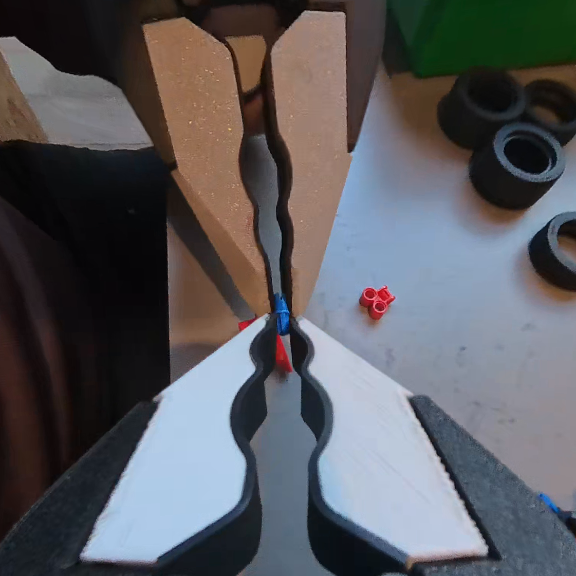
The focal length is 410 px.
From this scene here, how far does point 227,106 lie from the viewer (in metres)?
0.146

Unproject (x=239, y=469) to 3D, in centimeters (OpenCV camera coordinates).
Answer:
(-0.9, 3.5, 7.3)

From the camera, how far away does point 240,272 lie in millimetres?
153

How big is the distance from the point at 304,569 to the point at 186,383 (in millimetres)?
110

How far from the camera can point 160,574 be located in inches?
2.16

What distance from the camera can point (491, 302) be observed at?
22.2cm

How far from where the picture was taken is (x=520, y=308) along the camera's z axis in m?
0.222

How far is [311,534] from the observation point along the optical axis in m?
0.071

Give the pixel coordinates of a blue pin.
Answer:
[279,309]

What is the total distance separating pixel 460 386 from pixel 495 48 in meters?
0.218

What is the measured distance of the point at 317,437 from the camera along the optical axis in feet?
0.331

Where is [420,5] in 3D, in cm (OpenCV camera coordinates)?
(7.2, -14.8, 25.9)

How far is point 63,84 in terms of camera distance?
120.6 cm

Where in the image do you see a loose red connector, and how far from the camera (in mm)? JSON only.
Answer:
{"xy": [377, 301], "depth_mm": 208}
